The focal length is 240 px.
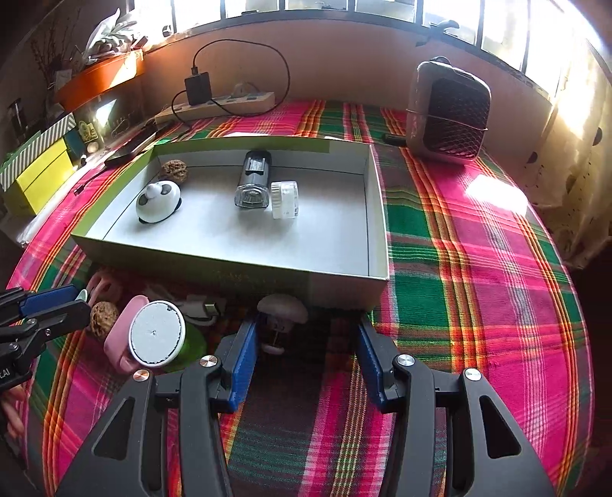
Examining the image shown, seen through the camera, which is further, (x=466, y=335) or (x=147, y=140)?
(x=147, y=140)

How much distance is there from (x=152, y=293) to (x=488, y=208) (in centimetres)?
32.1

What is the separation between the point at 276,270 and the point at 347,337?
5.4 cm

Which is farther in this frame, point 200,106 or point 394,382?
point 200,106

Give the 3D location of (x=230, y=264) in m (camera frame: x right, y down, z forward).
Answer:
(-0.036, 0.004, 0.110)

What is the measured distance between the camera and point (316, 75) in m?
0.383

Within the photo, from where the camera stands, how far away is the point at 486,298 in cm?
13.2

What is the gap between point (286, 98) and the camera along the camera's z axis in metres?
0.426

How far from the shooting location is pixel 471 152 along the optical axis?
22.8 centimetres

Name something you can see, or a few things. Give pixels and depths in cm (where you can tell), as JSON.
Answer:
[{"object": "beige power strip", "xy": [225, 102], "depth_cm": 34.9}, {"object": "pink mesh-fronted heater", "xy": [449, 111]}]

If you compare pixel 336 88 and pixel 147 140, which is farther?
pixel 336 88

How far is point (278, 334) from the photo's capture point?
0.116 m

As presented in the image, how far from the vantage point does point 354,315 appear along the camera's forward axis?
129mm

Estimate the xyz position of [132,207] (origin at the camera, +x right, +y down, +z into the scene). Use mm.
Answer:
(-175, -50, 190)

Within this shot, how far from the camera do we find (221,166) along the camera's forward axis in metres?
0.227

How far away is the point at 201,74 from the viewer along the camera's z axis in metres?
0.319

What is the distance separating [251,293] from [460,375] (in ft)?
0.367

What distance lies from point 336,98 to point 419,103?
0.276 metres
